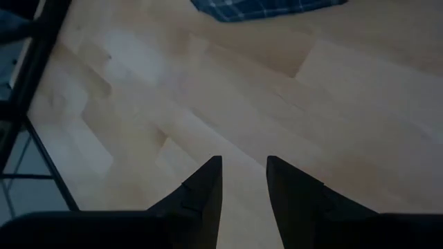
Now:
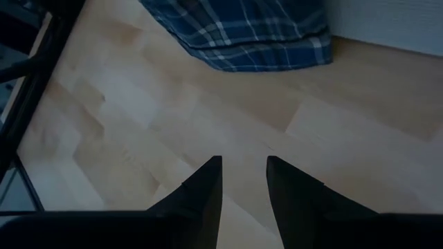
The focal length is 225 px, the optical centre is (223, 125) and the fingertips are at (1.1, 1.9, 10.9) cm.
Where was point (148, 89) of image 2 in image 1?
[154, 45]
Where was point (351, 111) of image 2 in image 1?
[365, 52]
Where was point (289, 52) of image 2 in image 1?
out of view
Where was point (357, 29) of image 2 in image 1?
out of view
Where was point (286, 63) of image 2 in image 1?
[298, 3]
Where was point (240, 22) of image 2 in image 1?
out of view
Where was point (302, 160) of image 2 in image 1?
[314, 109]
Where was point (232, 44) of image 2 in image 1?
out of view
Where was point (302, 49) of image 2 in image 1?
out of view
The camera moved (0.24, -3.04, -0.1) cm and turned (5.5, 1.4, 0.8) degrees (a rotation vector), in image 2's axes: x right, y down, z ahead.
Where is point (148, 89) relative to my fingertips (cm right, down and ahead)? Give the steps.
Match in image 1: (154, 45)
Lens distortion: small
Corrected for the turn = (154, 45) rotated by (-5.5, -1.4, -0.8) degrees = (149, 69)
Shift in y = 69 − 89 = -20 px
Pixels from centre = 69 − 125 = -56 px
Depth = (focal length × move down − pixels from centre × move ahead) / shift = (225 × (-3.04) − (-56) × (-0.1)) / (-20) = (-684 − 5.6) / (-20) = -689.6 / (-20) = 34.5 cm
Right of the camera = (x − centre x) × depth / focal length = (148 − 223) × 34.5 / 225 = -11.5 cm
Down from the camera = (y − centre y) × depth / focal length = (89 − 125) × 34.5 / 225 = -5.5 cm
Offset = (right, down, depth) − fingertips = (-11.5, -5.5, 34.5) − (1.1, 1.9, 10.9) = (-12.6, -7.4, 23.6) cm
Is that point where the fingertips would close? no
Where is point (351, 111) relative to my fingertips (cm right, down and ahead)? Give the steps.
Match in image 1: (365, 52)
Lens distortion: small
Corrected for the turn = (365, 52) rotated by (-5.5, -1.4, -0.8) degrees = (353, 74)
Shift in y = 74 − 111 = -37 px
Pixels from centre = 74 − 125 = -51 px
Depth = (focal length × move down − pixels from centre × move ahead) / shift = (225 × (-3.04) − (-51) × (-0.1)) / (-37) = (-684 − 5.1) / (-37) = -689.1 / (-37) = 18.6 cm
Right of the camera ≈ 10.8 cm
Down from the camera ≈ -1.2 cm
Offset = (right, down, depth) − fingertips = (10.8, -1.2, 18.6) − (1.1, 1.9, 10.9) = (9.7, -3.1, 7.7) cm
Is that point where the fingertips would close? no
